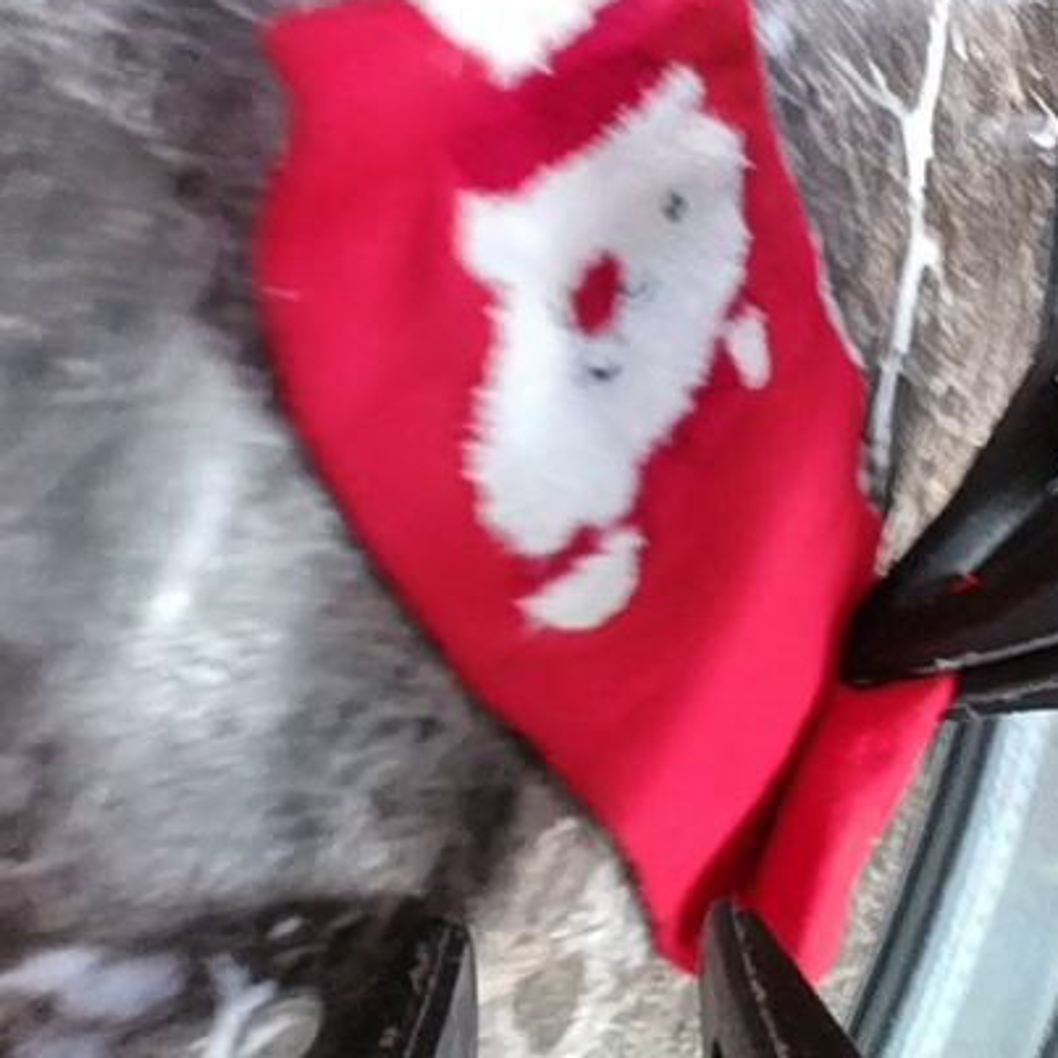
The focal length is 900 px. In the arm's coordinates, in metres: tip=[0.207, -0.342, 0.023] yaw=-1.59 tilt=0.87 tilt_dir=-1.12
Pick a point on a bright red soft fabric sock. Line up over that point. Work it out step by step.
Bright red soft fabric sock: pixel (573, 384)
Spot straight below the gripper: (491, 897)
Offset right in the picture: about 0.012 m
Offset up in the picture: about 0.060 m
Picture right, in the arm's axes = (cos(yaw), sin(yaw)) = (cos(-1.59), sin(-1.59)) = (-0.019, -1.000)
Picture up, in the arm's axes = (-sin(yaw), cos(yaw)) = (1.000, -0.019)
Move = offset right * picture right + offset up * picture up = 0.012 * (-0.019, -1.000) + 0.060 * (1.000, -0.019) = (0.060, -0.013) m
Target = tip + move = (0.207, -0.342) + (0.060, -0.013) = (0.267, -0.355) m
Length of the move = sqrt(0.060^2 + (-0.013)^2) = 0.061 m
Lined up to begin with (within 0.02 m)? 0.061 >= 0.02, so no
